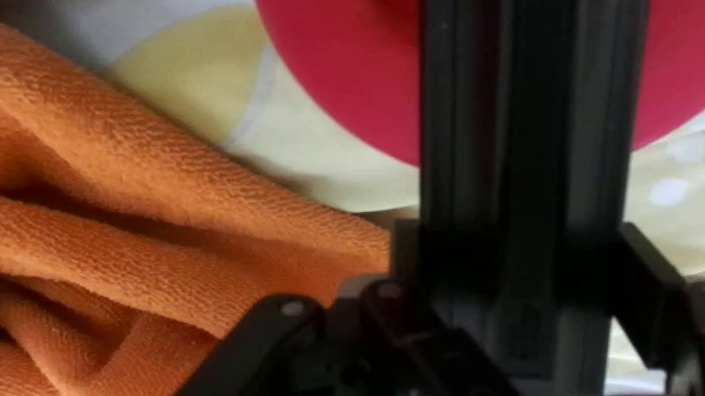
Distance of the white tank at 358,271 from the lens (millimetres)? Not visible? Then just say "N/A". N/A
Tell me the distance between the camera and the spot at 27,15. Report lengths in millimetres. 193mm, roughly.
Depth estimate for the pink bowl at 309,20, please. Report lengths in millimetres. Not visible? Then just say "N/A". The camera is 159mm from the pink bowl at 309,20.
